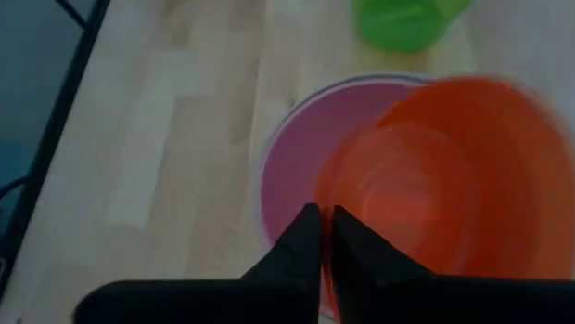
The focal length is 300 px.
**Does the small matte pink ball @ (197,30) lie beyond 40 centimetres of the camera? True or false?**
Can't see any small matte pink ball.

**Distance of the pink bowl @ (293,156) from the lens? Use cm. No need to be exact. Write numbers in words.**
Twenty-one centimetres.

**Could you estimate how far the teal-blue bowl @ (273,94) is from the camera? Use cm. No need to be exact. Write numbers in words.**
No teal-blue bowl visible.

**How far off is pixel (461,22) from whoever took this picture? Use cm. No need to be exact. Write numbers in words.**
Thirty-two centimetres.

